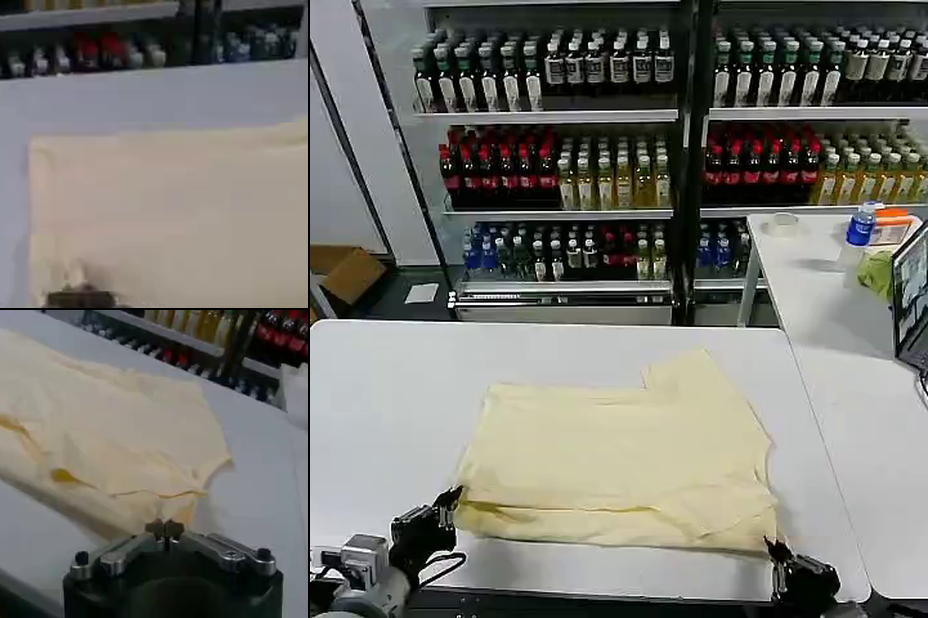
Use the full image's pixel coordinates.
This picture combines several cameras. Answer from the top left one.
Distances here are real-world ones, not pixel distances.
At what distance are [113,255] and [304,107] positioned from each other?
327mm

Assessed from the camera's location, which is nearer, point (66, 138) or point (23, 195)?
point (23, 195)

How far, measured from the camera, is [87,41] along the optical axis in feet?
4.705

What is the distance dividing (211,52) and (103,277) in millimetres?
1185

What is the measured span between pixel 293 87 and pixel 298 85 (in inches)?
0.40

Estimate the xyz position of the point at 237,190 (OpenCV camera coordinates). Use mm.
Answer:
(65, 31, 405)

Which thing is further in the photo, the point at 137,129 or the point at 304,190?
the point at 137,129

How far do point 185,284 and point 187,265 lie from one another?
0.063 ft

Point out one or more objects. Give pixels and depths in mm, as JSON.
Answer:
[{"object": "T-shirt", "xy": [276, 203], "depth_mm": 392}]

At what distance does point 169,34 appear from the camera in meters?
1.481

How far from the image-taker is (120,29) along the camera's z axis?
1.570 metres

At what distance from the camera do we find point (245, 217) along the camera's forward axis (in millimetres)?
372

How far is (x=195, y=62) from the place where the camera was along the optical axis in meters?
1.407

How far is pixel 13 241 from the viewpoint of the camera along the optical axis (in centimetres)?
32.7

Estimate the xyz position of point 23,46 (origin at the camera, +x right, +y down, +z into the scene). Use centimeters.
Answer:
(-43.3, -35.4, 150.3)

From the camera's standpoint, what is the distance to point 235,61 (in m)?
1.539

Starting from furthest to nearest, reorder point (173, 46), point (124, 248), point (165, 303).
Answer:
point (173, 46) → point (124, 248) → point (165, 303)

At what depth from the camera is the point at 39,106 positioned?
1.773 feet
